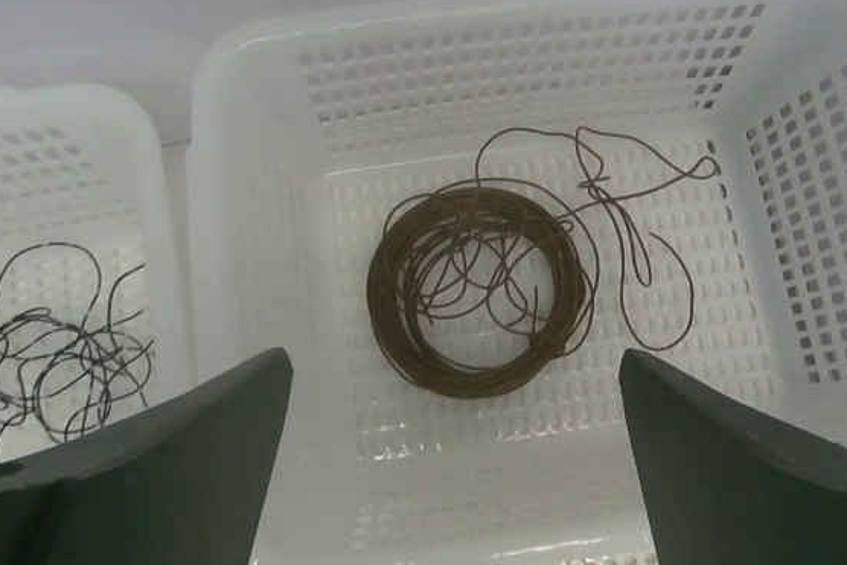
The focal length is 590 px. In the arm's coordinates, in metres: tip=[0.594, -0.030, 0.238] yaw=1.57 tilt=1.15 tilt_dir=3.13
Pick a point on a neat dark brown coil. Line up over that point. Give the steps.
Neat dark brown coil: at (421, 277)
Going straight down, the gripper lands at: (444, 422)
Gap right in the picture ~ -0.014 m
Gap up in the picture ~ 0.087 m
Picture right, in the arm's axes = (cos(yaw), sin(yaw)) = (cos(1.57), sin(1.57)) = (0.001, 1.000)
Picture up, in the arm's axes = (-sin(yaw), cos(yaw)) = (-1.000, 0.001)
Move = gap right * picture right + gap up * picture up = -0.014 * (0.001, 1.000) + 0.087 * (-1.000, 0.001) = (-0.087, -0.014) m
New position = tip + move = (0.594, -0.030) + (-0.087, -0.014) = (0.507, -0.044) m
Length of the move = sqrt((-0.087)**2 + (-0.014)**2) = 0.088 m
Lined up already (within 0.02 m)? 0.088 >= 0.02, so no
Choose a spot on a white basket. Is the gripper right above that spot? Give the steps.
White basket: at (334, 114)
Going straight down, the gripper lands at: (444, 422)
Gap right in the picture ~ -0.066 m
Gap up in the picture ~ 0.174 m
Picture right, in the arm's axes = (cos(yaw), sin(yaw)) = (cos(1.57), sin(1.57)) = (0.001, 1.000)
Picture up, in the arm's axes = (-sin(yaw), cos(yaw)) = (-1.000, 0.001)
Move = gap right * picture right + gap up * picture up = -0.066 * (0.001, 1.000) + 0.174 * (-1.000, 0.001) = (-0.174, -0.066) m
New position = tip + move = (0.594, -0.030) + (-0.174, -0.066) = (0.420, -0.096) m
Length of the move = sqrt((-0.174)**2 + (-0.066)**2) = 0.186 m
Lined up (within 0.02 m)? 0.186 >= 0.02, so no
